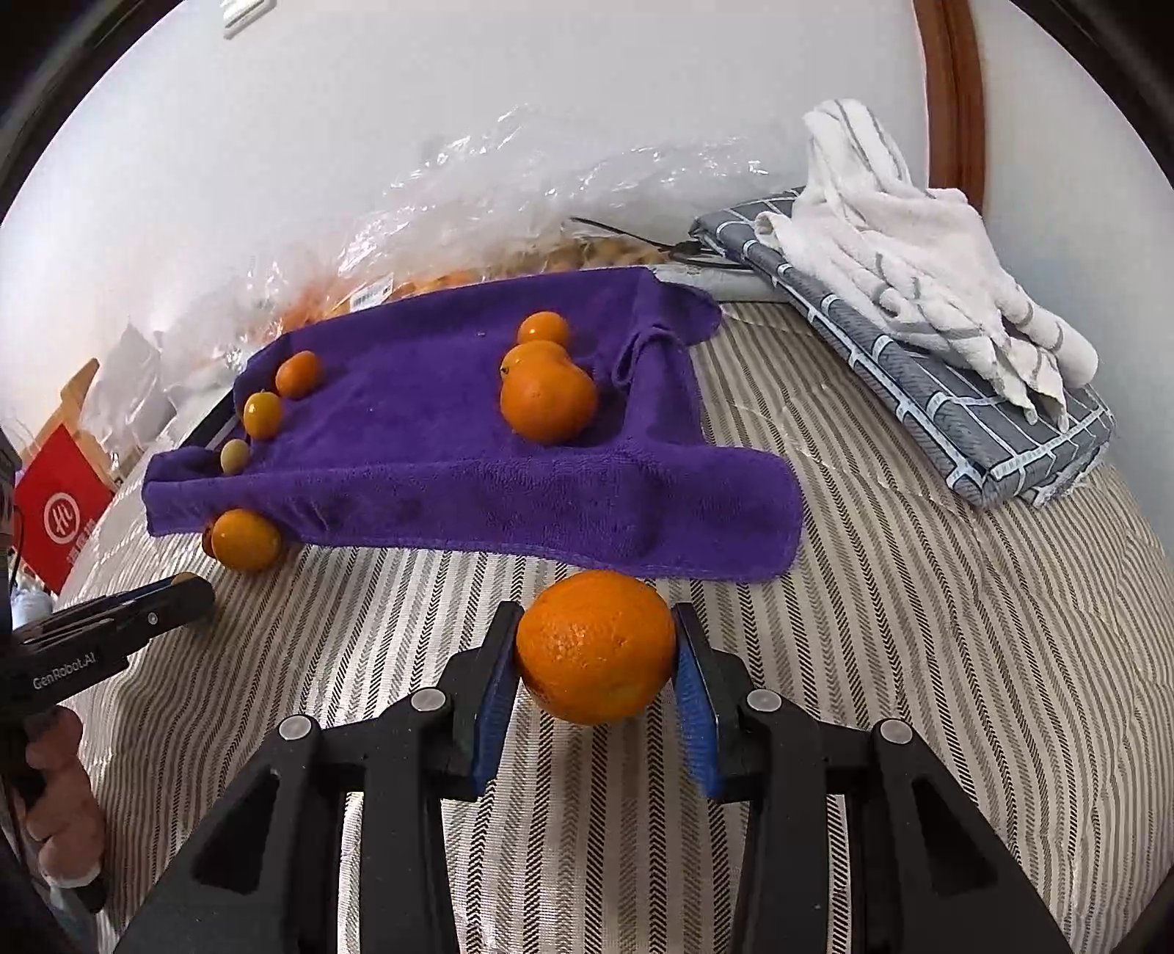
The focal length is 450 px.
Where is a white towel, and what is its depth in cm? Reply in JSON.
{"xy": [910, 256], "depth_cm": 17.2}
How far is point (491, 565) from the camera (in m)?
0.165
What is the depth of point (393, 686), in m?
0.132
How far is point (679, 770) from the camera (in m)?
0.106
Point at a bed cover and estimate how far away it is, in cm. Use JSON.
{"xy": [939, 614], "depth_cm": 12.0}
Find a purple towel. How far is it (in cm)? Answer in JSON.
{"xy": [719, 511], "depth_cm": 14.3}
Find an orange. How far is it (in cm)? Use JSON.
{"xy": [596, 641], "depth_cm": 9.3}
